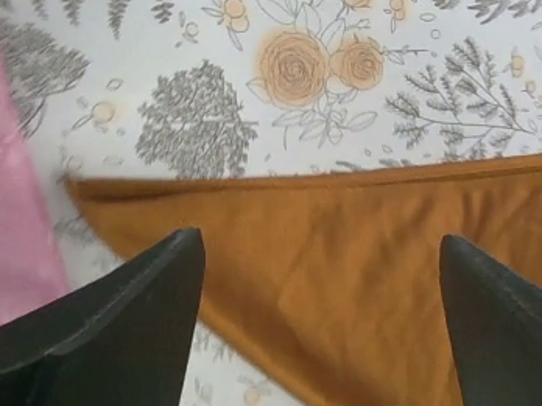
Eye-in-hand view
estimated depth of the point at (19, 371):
7.1 cm.
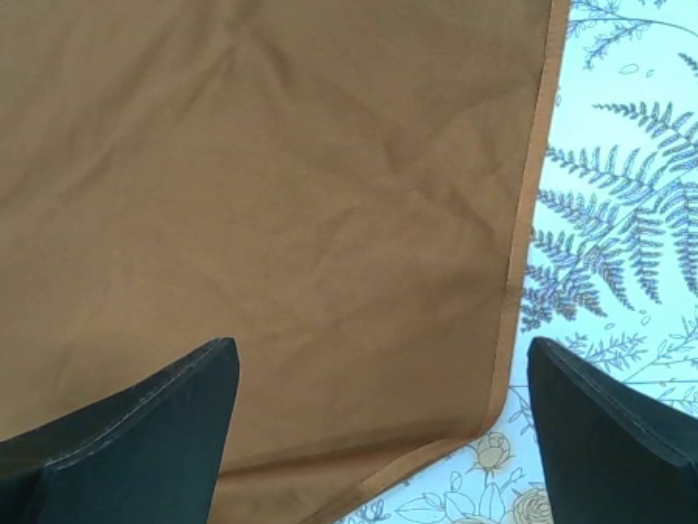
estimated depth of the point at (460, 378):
30.0 cm.
